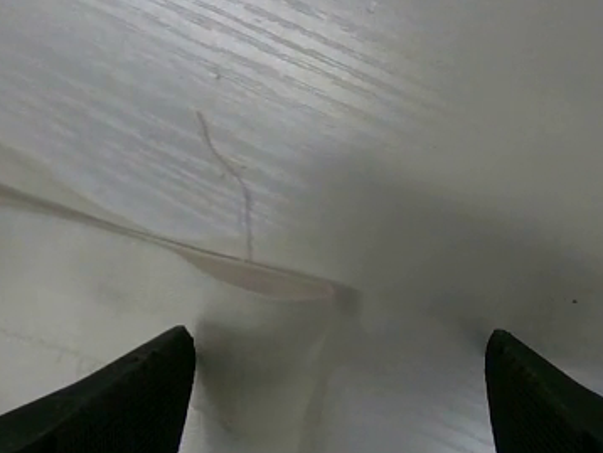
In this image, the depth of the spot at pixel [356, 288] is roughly 153mm.
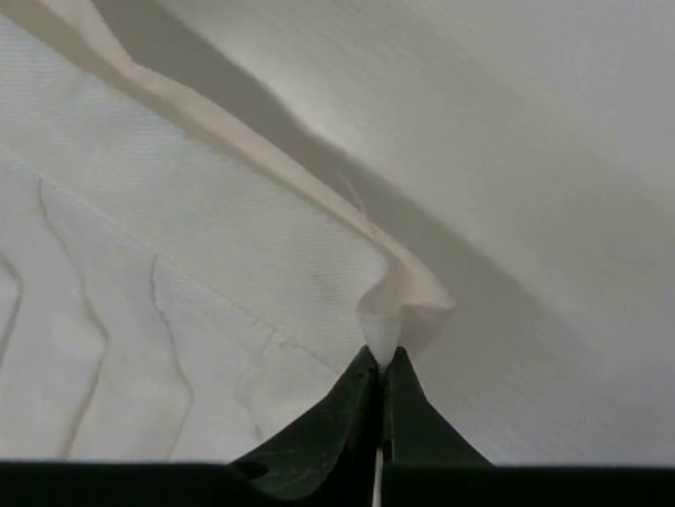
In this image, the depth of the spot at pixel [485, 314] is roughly 273mm.
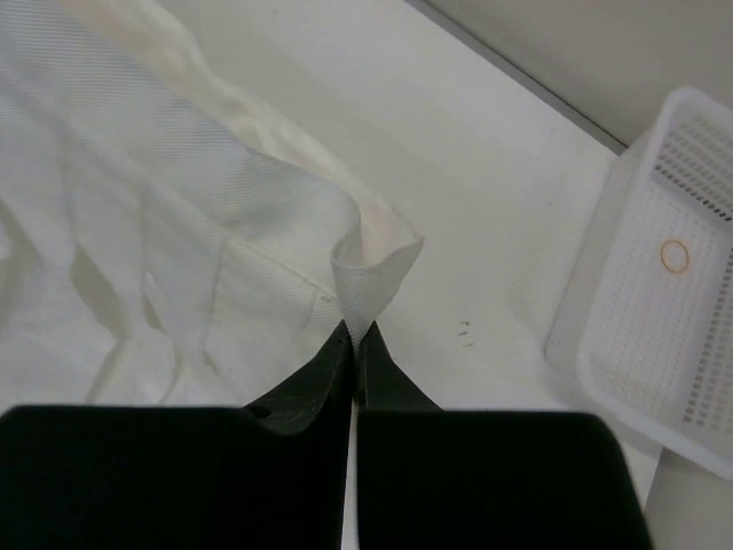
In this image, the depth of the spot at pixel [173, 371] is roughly 345mm.
